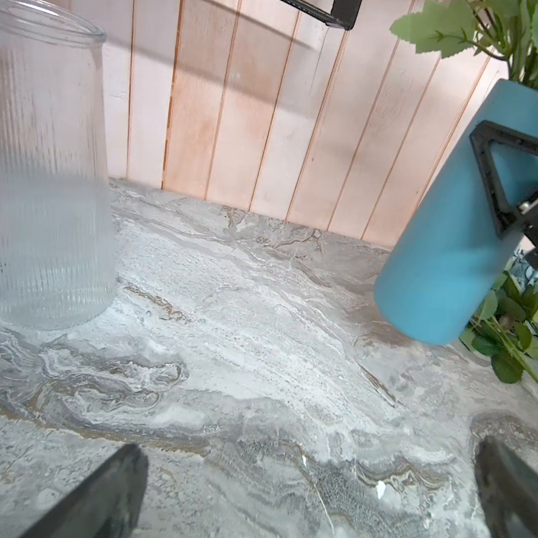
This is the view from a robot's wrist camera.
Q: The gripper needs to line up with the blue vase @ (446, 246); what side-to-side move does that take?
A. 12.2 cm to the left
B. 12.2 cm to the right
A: B
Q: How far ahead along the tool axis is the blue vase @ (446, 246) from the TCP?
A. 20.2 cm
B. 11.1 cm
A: A
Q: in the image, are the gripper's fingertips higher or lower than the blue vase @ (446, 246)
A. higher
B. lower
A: B
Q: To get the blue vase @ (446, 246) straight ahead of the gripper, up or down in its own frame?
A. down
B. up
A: A
